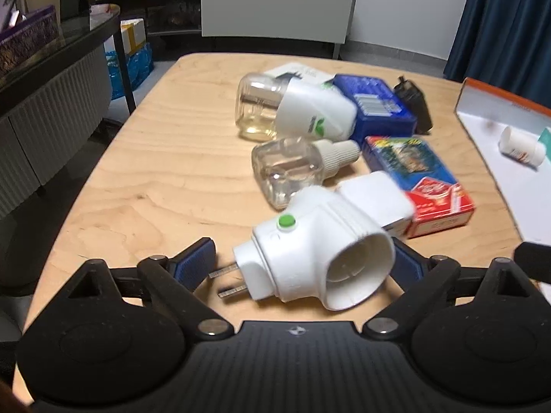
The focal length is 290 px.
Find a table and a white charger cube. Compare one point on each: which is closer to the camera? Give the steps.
Table: at (178, 159), depth ≈ 20.0 cm
White charger cube: at (378, 201), depth ≈ 15.3 cm
Compare the depths: 15.3 < 20.0
Answer: white charger cube
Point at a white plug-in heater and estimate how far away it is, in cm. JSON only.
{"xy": [316, 251], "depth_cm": 11.2}
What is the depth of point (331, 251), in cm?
10.8
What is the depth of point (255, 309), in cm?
13.0
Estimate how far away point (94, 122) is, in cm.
43.1
